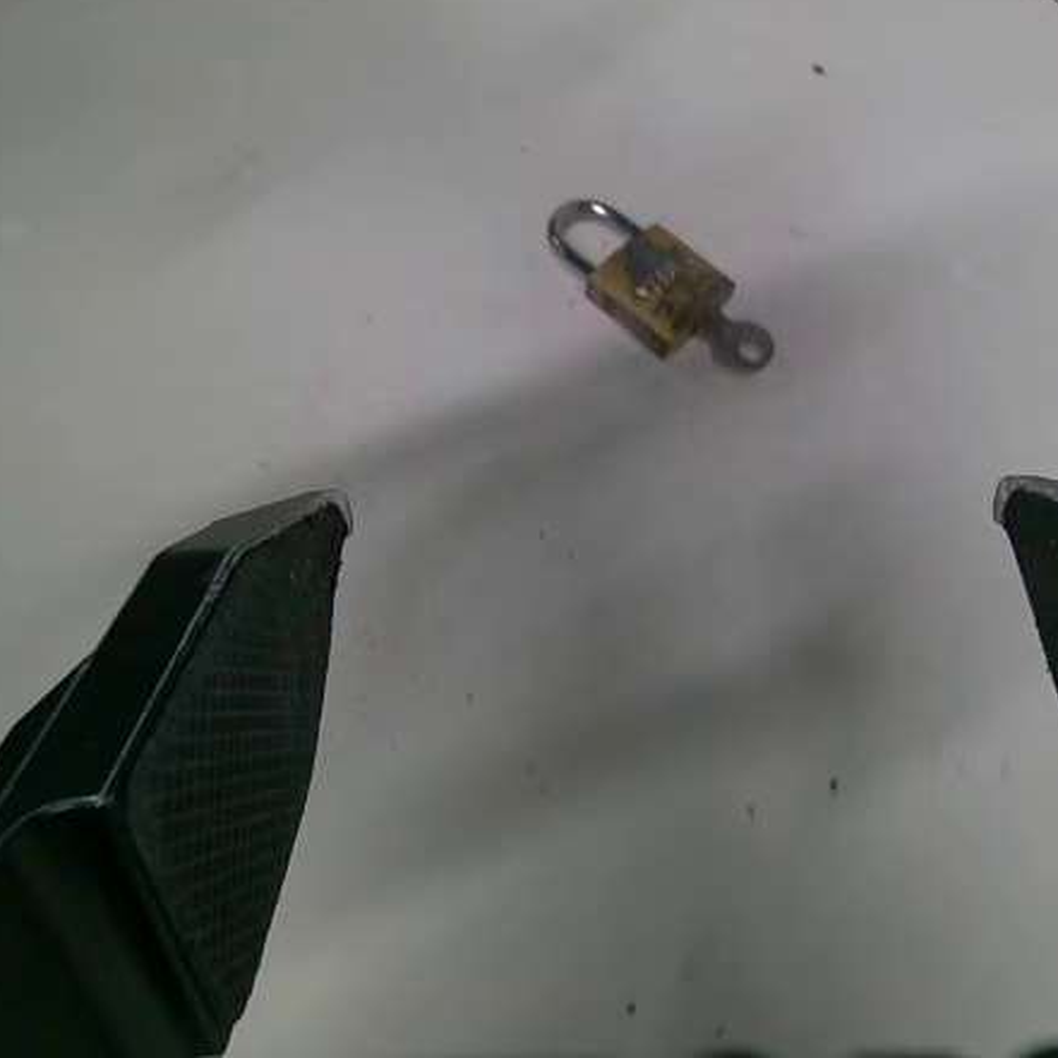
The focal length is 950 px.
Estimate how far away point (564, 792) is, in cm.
15.1
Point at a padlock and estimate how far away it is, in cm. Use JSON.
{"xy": [653, 284], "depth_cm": 19.8}
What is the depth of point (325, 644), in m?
0.09
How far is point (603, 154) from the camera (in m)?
0.23
